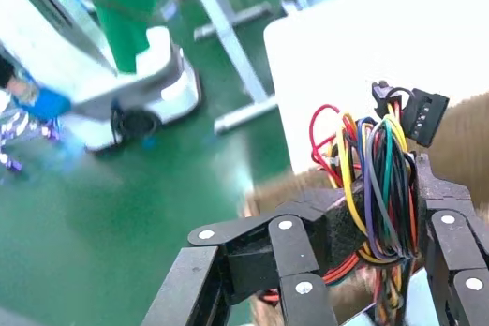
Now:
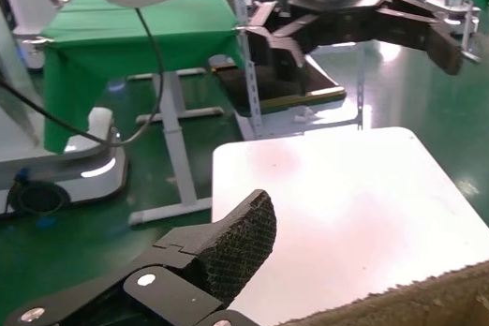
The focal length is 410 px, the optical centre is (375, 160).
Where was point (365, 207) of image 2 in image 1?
[430, 53]
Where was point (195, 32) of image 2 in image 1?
out of view
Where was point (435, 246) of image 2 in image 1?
out of view
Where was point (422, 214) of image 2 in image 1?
out of view
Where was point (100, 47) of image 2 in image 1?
out of view
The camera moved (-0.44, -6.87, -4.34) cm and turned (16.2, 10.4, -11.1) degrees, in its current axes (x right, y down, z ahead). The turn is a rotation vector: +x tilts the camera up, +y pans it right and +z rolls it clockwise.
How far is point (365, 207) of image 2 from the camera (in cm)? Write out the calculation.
Same point in image 1: (430, 53)
Lens distortion: small
Corrected for the turn = (430, 53) rotated by (-16.2, -10.4, 11.1) degrees = (362, 176)
Shift in y = 176 − 207 = -31 px
Pixels from centre = 176 − 160 = 16 px
Depth = (focal length × move down − pixels from centre × move ahead) / shift = (410 × (-6.87) − 16 × (-4.34)) / (-31) = (-2816.7 − (-69.44)) / (-31) = -2747.26 / (-31) = 88.6 cm
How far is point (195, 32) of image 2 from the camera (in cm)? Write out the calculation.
Same point in image 1: out of view, so can't triangulate
Depth by eye ≈ 127.3 cm
